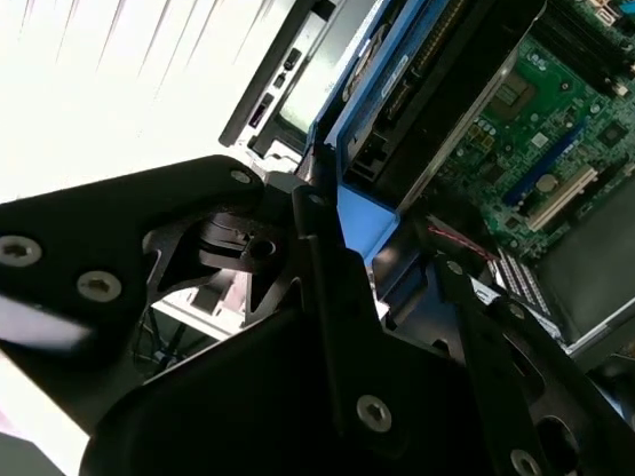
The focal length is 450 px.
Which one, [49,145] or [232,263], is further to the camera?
[49,145]

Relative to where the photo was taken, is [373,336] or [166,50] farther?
[166,50]

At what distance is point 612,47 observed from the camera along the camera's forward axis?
1.271 feet

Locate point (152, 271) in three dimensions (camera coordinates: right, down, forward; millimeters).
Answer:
(-33, 7, 94)

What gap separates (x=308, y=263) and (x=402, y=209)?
0.063m

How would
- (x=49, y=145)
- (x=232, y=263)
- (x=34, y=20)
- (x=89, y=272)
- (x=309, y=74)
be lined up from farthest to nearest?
(x=49, y=145) > (x=34, y=20) > (x=309, y=74) > (x=232, y=263) > (x=89, y=272)

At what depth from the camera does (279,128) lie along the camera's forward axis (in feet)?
1.016

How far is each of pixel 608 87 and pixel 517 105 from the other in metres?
0.081

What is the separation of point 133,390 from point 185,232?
46 mm

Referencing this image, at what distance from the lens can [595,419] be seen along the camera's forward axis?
91 millimetres

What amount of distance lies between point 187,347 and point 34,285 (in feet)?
4.696

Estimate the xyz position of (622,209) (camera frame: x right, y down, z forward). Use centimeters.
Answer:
(30.1, -2.8, 43.1)

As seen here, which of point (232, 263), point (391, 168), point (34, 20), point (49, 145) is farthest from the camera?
point (49, 145)

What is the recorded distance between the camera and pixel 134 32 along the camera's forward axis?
444 mm

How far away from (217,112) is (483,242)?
0.298 m

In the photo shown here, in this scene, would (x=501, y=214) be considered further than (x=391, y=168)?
Yes

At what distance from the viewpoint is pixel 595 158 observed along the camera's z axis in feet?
1.453

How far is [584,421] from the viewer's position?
0.300 ft

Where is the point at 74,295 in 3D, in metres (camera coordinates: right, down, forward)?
(-0.034, 0.008, 0.065)

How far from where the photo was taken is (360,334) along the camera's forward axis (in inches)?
3.07

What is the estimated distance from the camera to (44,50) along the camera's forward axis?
0.463 metres

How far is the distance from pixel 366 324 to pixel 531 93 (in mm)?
417

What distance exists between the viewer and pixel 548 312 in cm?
42.9
